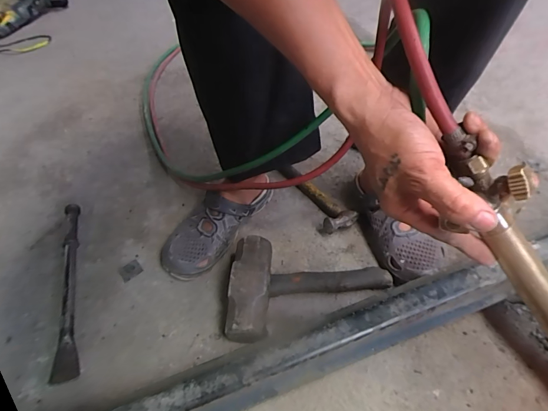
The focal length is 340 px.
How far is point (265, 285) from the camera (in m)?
0.497
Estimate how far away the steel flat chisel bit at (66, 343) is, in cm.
59.9
